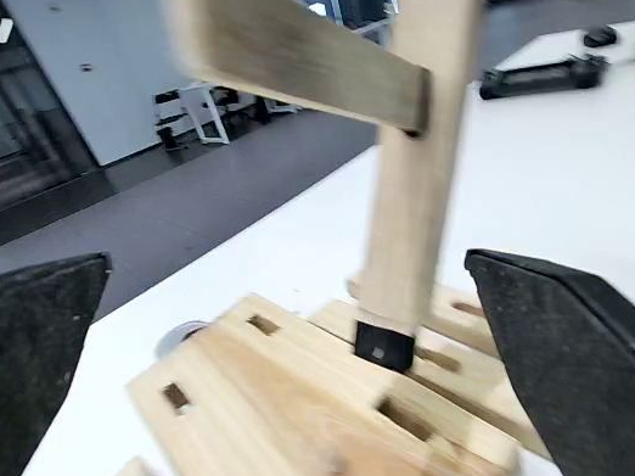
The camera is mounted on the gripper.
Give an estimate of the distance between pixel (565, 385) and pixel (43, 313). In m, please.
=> 0.096 metres
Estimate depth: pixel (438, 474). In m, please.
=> 0.172 metres
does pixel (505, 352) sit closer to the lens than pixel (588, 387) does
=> no
